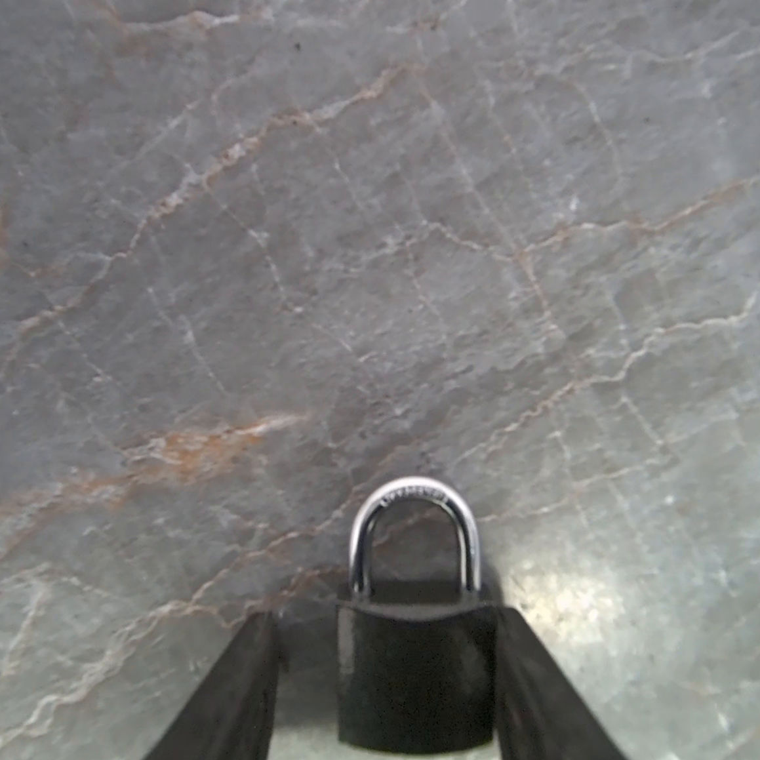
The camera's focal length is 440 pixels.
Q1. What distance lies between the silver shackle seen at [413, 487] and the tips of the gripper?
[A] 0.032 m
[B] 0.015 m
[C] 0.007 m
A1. [A]

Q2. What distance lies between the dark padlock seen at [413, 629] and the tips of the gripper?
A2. 0.014 m

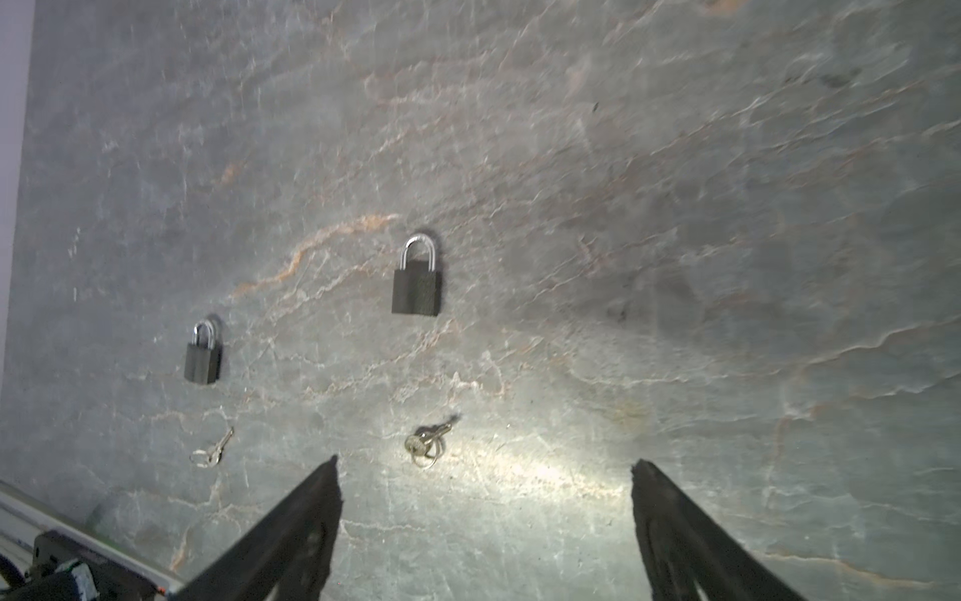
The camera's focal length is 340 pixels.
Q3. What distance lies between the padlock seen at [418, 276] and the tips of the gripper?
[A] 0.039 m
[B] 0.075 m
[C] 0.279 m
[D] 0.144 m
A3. [D]

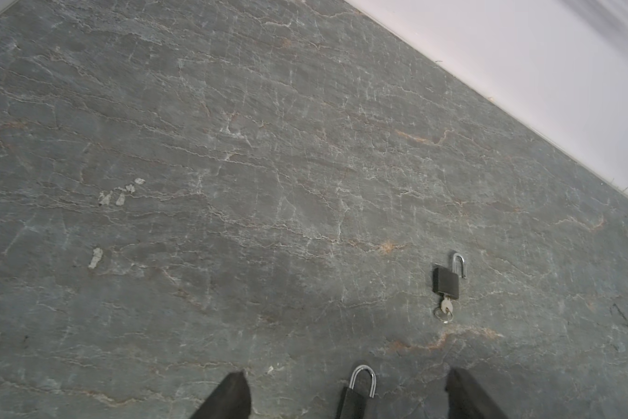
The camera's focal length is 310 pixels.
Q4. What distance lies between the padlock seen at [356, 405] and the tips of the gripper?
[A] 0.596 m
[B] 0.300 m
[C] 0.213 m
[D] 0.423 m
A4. [C]

